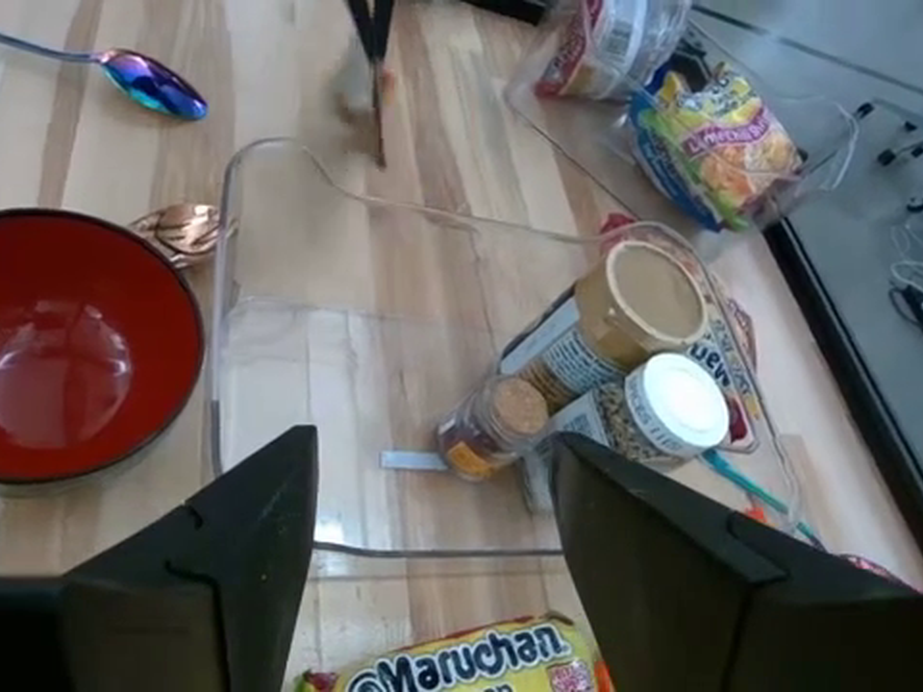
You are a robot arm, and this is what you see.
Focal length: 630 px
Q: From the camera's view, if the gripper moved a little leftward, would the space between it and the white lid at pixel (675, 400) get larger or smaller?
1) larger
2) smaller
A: 1) larger
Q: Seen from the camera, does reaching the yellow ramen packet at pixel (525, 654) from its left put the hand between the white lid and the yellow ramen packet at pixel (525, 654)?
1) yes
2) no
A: 2) no
